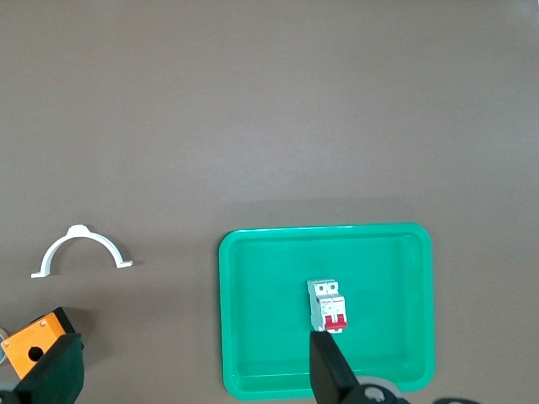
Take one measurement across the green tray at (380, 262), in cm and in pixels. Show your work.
True span ≈ 33.0 cm
Opposite edges: (221, 315), (432, 307)
Span in the image = √((432 - 221)² + (315 - 307)²) = 211 px
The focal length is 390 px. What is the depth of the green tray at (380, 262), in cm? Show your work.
Depth = focal length × true span / span in the image = 390 × 33.0 / 211 = 61.0 cm
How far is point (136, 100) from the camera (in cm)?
60.5
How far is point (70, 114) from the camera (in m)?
0.60
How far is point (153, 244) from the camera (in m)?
0.61
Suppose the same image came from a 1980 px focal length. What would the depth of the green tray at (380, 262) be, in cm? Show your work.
Depth = focal length × true span / span in the image = 1980 × 33.0 / 211 = 309.7 cm
